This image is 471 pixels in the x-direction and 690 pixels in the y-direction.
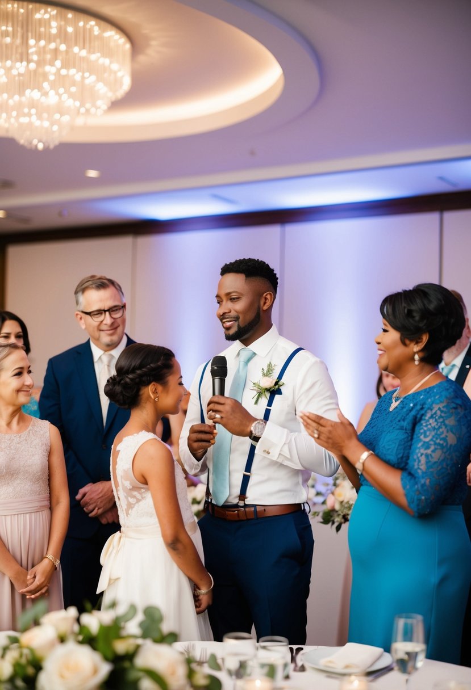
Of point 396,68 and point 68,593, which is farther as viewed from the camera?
point 396,68

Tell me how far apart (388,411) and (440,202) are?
5.02 m

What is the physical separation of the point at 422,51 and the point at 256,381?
7.37ft

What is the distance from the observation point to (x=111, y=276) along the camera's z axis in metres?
9.15

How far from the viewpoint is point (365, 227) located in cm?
761

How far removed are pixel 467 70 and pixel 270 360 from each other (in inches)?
95.2

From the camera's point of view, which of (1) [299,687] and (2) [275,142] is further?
(2) [275,142]

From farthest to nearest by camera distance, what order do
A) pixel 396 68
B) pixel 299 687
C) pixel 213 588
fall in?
1. pixel 396 68
2. pixel 213 588
3. pixel 299 687

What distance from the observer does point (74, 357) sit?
376 cm

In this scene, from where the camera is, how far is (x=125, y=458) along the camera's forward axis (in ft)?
8.88

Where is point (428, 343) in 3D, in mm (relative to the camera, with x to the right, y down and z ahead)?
(620, -5, 2508)

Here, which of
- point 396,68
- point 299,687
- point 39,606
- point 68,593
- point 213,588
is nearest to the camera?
point 39,606

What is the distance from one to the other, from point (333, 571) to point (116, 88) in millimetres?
3083

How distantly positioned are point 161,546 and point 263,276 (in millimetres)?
1110

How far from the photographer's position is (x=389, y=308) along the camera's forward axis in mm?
2539

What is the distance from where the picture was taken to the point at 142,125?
5.99 m

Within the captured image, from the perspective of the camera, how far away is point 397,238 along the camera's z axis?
7.41 metres

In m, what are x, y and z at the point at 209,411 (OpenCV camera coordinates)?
(-0.09, 0.24, 2.82)

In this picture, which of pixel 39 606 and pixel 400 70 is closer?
pixel 39 606

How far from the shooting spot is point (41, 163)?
663cm

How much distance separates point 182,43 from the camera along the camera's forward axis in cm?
461

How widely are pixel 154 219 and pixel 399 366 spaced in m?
6.54

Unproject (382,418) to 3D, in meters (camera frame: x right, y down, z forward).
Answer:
(0.49, 0.25, 2.63)
